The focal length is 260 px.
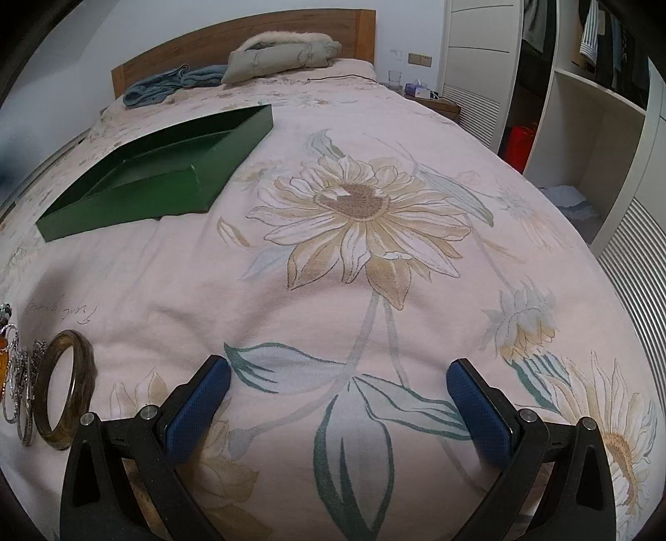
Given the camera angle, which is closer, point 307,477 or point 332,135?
point 307,477

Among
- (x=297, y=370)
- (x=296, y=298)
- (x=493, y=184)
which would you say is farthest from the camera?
(x=493, y=184)

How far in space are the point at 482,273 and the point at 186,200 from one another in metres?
0.191

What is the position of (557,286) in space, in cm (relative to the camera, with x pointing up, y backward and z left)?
(-0.1, -11.3, -13.1)

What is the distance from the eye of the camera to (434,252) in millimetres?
126

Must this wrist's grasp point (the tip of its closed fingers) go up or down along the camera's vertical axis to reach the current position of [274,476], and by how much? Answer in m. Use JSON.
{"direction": "down", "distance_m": 0.024}

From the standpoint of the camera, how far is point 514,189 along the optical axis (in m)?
0.192

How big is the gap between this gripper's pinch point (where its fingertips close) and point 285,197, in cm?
10.5

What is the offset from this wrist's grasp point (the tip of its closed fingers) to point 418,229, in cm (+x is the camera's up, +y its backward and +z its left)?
(6.7, -0.9, -4.4)

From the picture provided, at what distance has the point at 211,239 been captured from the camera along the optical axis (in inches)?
5.51

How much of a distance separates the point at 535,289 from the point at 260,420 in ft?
0.476

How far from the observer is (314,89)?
0.606m

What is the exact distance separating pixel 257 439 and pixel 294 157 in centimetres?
20.8

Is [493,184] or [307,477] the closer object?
[307,477]

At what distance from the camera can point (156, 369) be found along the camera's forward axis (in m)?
0.086

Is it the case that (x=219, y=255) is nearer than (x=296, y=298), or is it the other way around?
(x=296, y=298)

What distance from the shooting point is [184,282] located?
119 mm

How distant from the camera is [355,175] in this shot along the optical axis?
0.588 feet

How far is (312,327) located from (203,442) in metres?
0.062

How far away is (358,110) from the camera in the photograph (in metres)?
0.367

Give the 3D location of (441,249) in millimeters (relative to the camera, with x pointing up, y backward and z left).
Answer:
(18, -128, -54)

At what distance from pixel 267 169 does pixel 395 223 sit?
119 mm

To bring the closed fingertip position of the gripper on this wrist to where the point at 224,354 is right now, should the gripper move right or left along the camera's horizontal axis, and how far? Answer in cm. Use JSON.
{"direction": "left", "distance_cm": 4.7}

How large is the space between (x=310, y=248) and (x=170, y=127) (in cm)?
36.2

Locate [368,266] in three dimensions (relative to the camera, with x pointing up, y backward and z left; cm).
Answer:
(0.8, -12.0, -1.4)

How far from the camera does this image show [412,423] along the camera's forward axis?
0.074 metres

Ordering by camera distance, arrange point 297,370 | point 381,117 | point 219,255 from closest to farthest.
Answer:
point 297,370 → point 219,255 → point 381,117
